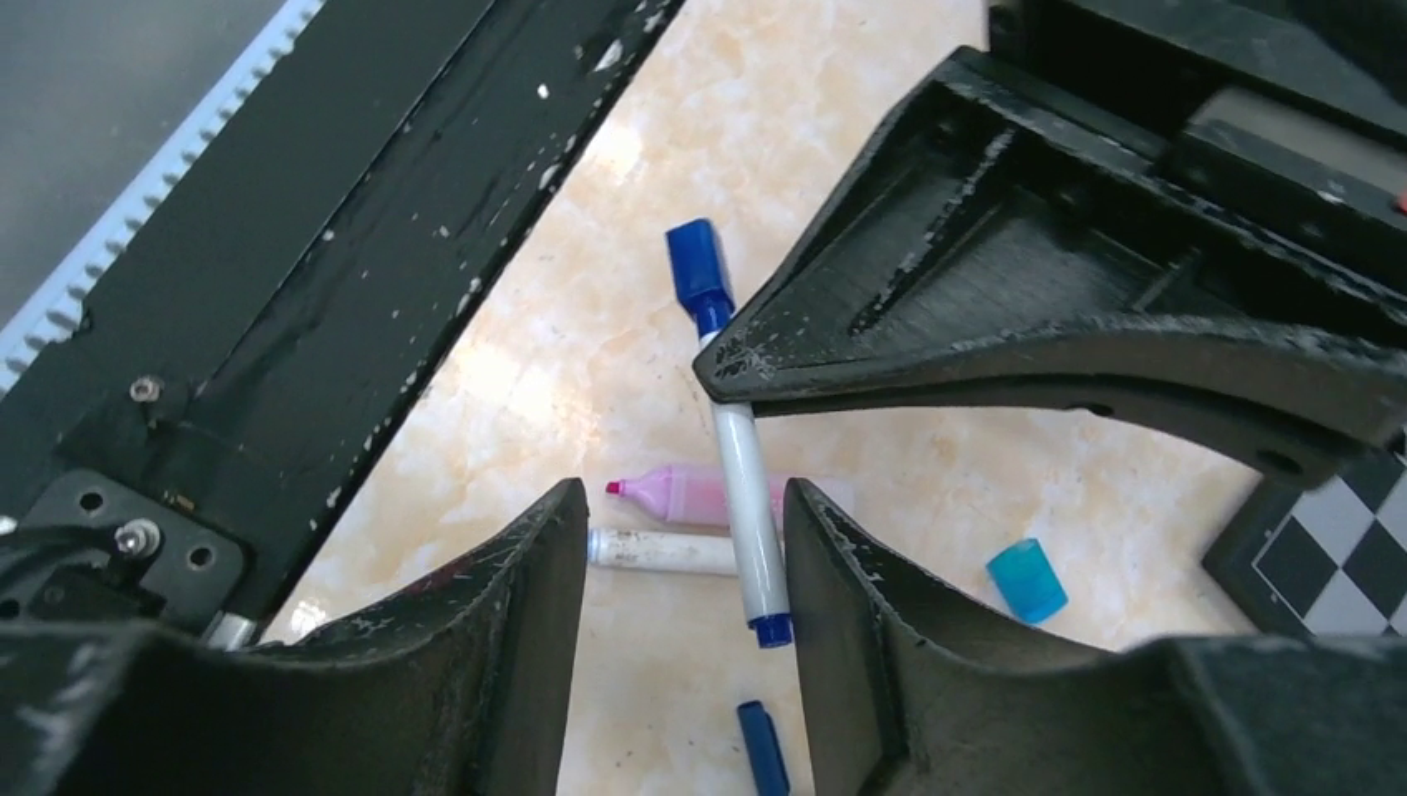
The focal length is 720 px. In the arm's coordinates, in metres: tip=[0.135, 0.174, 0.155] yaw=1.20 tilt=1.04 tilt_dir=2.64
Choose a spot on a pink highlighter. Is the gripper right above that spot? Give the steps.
Pink highlighter: at (676, 490)
Where the gripper would land: (609, 509)
Error right in the picture ≈ 0.025 m
Error up in the picture ≈ 0.008 m
Picture right, in the arm's axes = (cos(yaw), sin(yaw)) = (cos(1.20), sin(1.20)) = (0.362, 0.932)
Picture up, in the arm's axes = (-sin(yaw), cos(yaw)) = (-0.932, 0.362)
Move = error right * picture right + error up * picture up = 0.025 * (0.362, 0.932) + 0.008 * (-0.932, 0.362) = (0.002, 0.026) m
New position = tip + move = (0.135, 0.174) + (0.002, 0.026) = (0.137, 0.200) m
Length of the move = sqrt(0.002^2 + 0.026^2) = 0.026 m
Lined up (within 0.02 m)? 0.026 >= 0.02, so no
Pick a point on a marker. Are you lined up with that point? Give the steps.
Marker: at (696, 252)
Where the gripper would land: (609, 509)
Error right in the picture ≈ 0.006 m
Error up in the picture ≈ 0.061 m
Picture right, in the arm's axes = (cos(yaw), sin(yaw)) = (cos(1.20), sin(1.20)) = (0.362, 0.932)
Picture up, in the arm's axes = (-sin(yaw), cos(yaw)) = (-0.932, 0.362)
Move = error right * picture right + error up * picture up = 0.006 * (0.362, 0.932) + 0.061 * (-0.932, 0.362) = (-0.055, 0.028) m
New position = tip + move = (0.135, 0.174) + (-0.055, 0.028) = (0.080, 0.202) m
Length of the move = sqrt((-0.055)^2 + 0.028^2) = 0.062 m
Lined up (within 0.02 m)? 0.062 >= 0.02, so no
